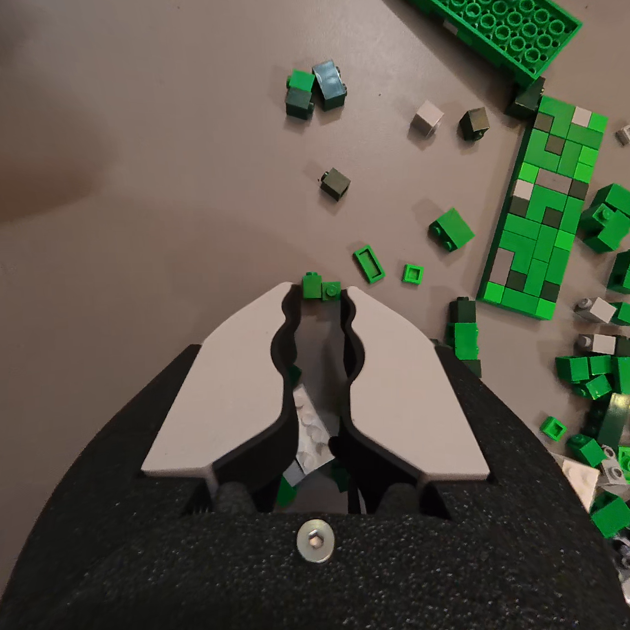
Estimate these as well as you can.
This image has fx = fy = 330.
Prompt: What is the depth value of the green baseplate at [470, 3]? Use centimetres.
Response: 14.1 centimeters

Prompt: What depth would a depth sensor at the camera report for the spot at pixel [306, 510]? Use centimetres.
Response: 14.3 centimeters

Prompt: Is the gap between the camera and the flat green-and-grey tiled panel at [541, 210] smaller than 30 centimeters?
Response: Yes

Prompt: Report the depth value at the spot at pixel [404, 142]. Use centimetres.
Response: 15.0 centimeters

Prompt: Along the viewing direction, how far away is the spot at pixel [449, 122]? Use centimetres.
Response: 15.0 centimeters

Prompt: Please give distance of the spot at pixel [155, 246] from the green baseplate at [470, 3]. Use centimetres.
Response: 17.3 centimeters

Prompt: Now find how far the flat green-and-grey tiled panel at [541, 210] is from the spot at pixel [404, 142]. Use centimetres.
Response: 6.8 centimeters

